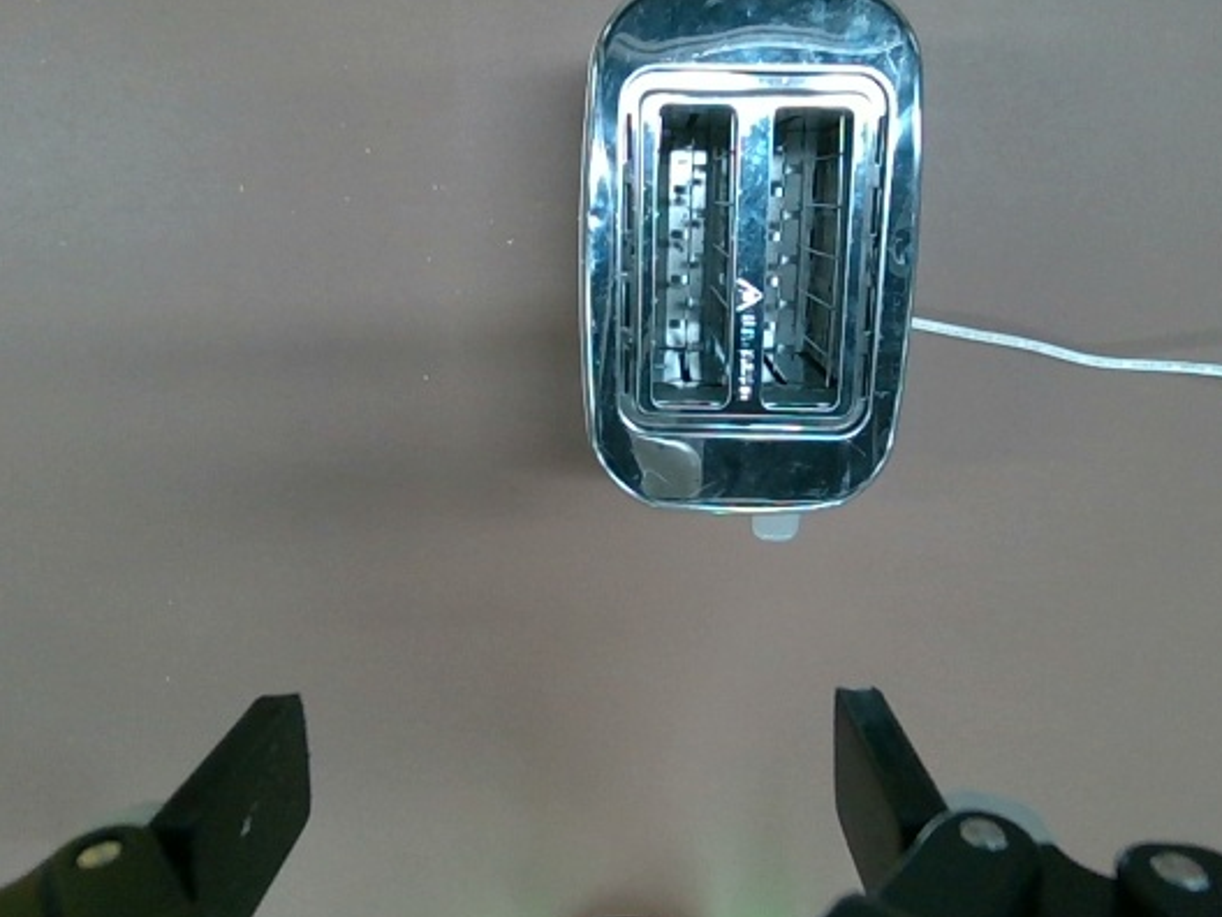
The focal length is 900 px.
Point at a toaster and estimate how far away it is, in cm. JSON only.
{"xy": [755, 239], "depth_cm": 41.3}
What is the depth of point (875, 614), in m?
0.633
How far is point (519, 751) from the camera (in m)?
0.663
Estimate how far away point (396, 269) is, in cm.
59.2
